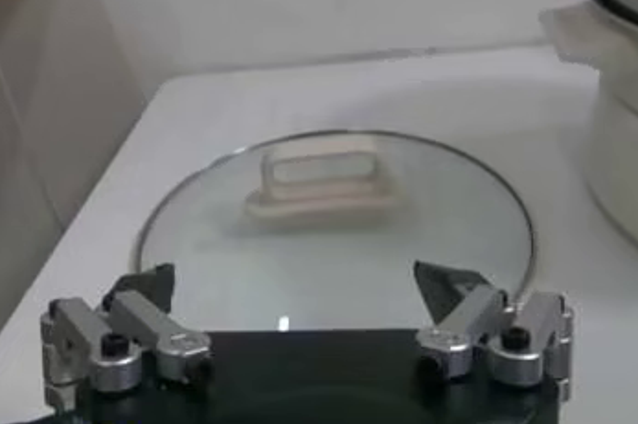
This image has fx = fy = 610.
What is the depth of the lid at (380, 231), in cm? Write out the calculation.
Physical size ≈ 28.4 cm
Opposite edges: (142, 231), (532, 231)
Size in the image = 532 − 142 = 390 px
Distance from the camera = focal length × physical size / size in the image = 610 × 28.4 / 390 = 44.4 cm
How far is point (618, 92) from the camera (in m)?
0.366
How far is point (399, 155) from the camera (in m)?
0.520
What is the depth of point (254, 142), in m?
0.583
